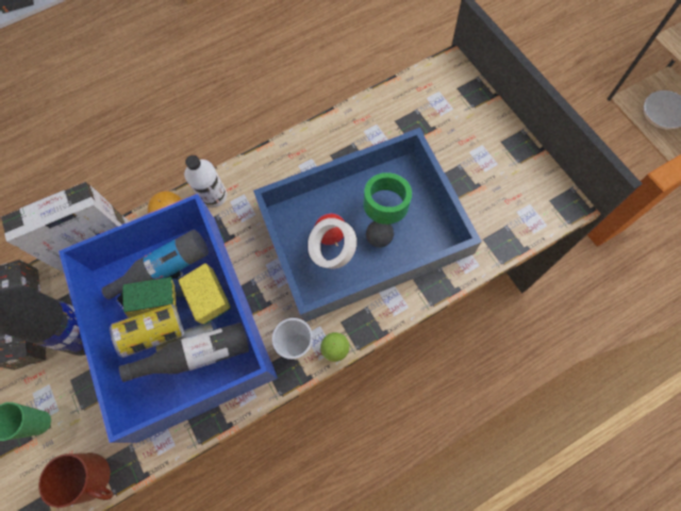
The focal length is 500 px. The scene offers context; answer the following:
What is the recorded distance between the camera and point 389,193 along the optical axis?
1.163 meters

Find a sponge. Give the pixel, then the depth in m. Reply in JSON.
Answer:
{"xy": [148, 296], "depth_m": 1.011}

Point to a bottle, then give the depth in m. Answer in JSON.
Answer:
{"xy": [190, 353], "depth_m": 0.932}

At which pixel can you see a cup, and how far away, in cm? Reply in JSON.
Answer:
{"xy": [30, 424], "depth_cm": 94.8}

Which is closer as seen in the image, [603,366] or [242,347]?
[242,347]

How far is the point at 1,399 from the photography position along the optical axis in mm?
1043

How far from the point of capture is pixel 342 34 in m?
2.125

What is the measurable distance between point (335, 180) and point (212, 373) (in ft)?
1.663

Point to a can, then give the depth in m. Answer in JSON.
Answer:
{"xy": [146, 330], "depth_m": 0.941}

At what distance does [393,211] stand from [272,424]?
2.964 ft

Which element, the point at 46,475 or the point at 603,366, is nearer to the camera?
the point at 46,475

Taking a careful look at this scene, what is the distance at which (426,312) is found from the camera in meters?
1.066

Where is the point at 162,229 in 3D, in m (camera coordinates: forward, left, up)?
(1.101, 0.389, 0.057)

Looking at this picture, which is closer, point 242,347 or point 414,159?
point 242,347

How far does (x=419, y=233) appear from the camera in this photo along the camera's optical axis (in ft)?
3.690

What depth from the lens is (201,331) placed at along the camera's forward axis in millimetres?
1003

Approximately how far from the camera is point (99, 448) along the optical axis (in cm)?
100.1

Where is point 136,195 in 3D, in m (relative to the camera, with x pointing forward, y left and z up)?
(1.905, 0.770, 0.227)

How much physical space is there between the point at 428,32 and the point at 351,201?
1.293 meters

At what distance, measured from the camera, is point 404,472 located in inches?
60.34

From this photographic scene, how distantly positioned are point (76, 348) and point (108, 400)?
15.3 cm
